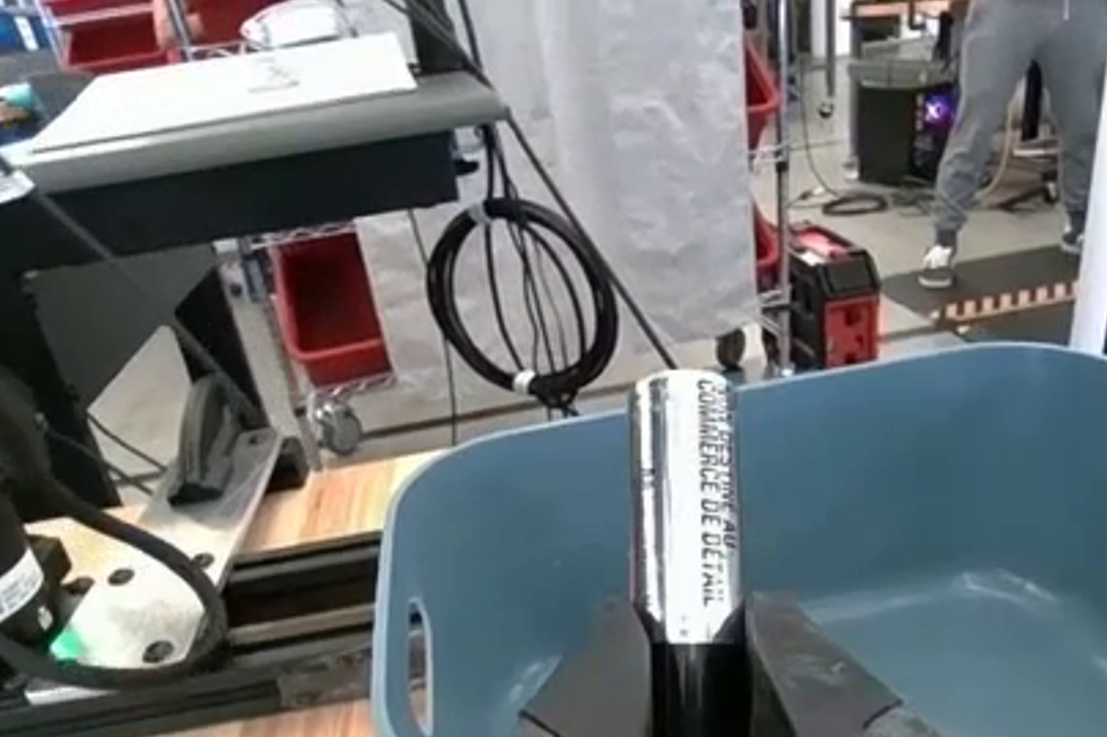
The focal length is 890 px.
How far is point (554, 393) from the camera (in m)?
1.153
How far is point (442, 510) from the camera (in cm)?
24.5
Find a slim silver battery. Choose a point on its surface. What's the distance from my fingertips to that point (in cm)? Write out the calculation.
Where the fingertips would meet: pixel (661, 647), depth ≈ 10.9 cm
Slim silver battery: pixel (683, 398), depth ≈ 11.4 cm
Ahead = object depth - fingertip depth = 11.4 - 10.9 = 0.5 cm
Right of the fingertips ≈ 0.3 cm
Down from the fingertips ≈ -3.1 cm
Total distance = √(ahead² + right² + down²) = √(0.5² + 0.3² + (-3.1)²) = 3.2 cm
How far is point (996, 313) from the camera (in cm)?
274.3
